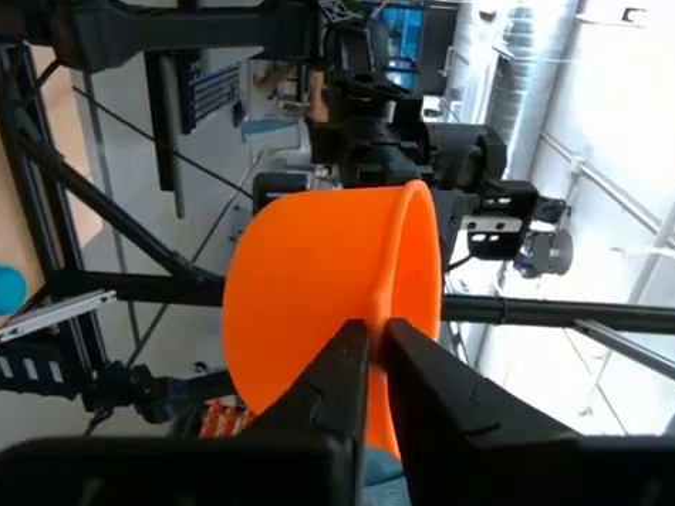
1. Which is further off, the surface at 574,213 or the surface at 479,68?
The surface at 479,68, by depth.
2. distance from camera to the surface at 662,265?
2.60 m, roughly.
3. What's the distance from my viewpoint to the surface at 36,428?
1.94 m, roughly.
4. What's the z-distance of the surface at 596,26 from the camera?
Roughly 3.39 m from the viewpoint.
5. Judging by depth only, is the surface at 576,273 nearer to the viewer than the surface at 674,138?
No
